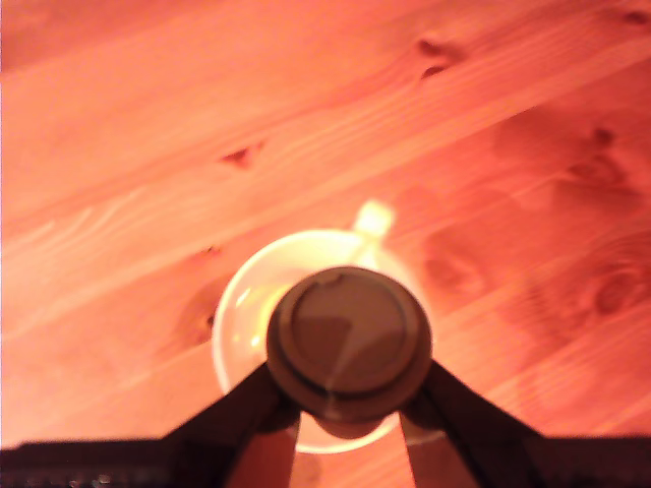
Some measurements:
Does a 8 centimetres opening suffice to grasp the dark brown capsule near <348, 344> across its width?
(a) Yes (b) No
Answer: a
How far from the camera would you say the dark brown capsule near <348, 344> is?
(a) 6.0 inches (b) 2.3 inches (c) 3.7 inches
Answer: c
